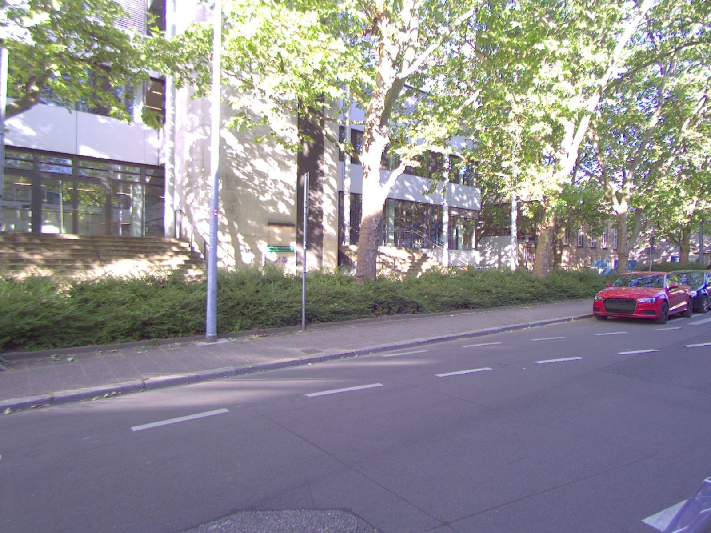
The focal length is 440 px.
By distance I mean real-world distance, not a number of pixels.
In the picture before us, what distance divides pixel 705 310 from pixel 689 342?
8.31 metres

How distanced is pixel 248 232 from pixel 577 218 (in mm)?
38222

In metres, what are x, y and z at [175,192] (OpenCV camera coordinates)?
(-7.17, -2.83, 17.66)

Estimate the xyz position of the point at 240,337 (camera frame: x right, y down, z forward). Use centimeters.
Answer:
(-219, 129, 843)

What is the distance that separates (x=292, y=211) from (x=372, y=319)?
29.8ft

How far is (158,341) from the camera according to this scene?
7.66 m

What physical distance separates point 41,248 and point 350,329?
991cm

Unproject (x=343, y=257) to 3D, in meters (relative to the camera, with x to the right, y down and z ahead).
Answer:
(-0.55, -0.40, 21.08)

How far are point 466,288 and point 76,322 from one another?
1020 cm

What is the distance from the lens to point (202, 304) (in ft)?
28.2

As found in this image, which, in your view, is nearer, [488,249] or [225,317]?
[225,317]

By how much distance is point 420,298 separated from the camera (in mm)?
12475

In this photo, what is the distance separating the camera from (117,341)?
7.30 metres

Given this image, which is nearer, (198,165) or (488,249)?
(198,165)

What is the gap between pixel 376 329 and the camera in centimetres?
955

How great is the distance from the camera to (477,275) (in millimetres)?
15358

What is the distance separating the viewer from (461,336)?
960 cm

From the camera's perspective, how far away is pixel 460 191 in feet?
108

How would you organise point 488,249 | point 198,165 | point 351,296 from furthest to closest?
point 488,249
point 198,165
point 351,296

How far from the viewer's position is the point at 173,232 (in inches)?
648

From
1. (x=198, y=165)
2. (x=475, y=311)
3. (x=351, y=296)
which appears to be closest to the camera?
(x=351, y=296)

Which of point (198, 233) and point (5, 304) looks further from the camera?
point (198, 233)

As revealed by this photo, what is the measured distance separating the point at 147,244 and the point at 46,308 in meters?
8.87
